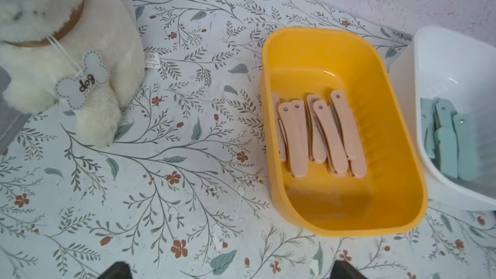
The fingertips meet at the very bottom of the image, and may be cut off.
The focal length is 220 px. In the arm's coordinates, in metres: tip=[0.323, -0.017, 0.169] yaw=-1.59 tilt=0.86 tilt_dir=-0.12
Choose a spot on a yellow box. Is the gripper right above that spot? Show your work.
Yellow box: at (316, 61)
Where the gripper would land: (220, 256)
Error right in the picture ≈ 0.136 m
Error up in the picture ≈ 0.249 m
Picture right, in the arm's axes = (cos(yaw), sin(yaw)) = (cos(-1.59), sin(-1.59)) = (-0.019, -1.000)
Picture up, in the arm's axes = (-sin(yaw), cos(yaw)) = (1.000, -0.019)
Move = error right × picture right + error up × picture up = 0.136 × (-0.019, -1.000) + 0.249 × (1.000, -0.019) = (0.246, -0.141) m
Goal = tip + move = (0.323, -0.017) + (0.246, -0.141) = (0.569, -0.158) m
Distance to move = √(0.246² + (-0.141)²) = 0.284 m
Lined up (within 0.02 m)? 0.284 ≥ 0.02, so no
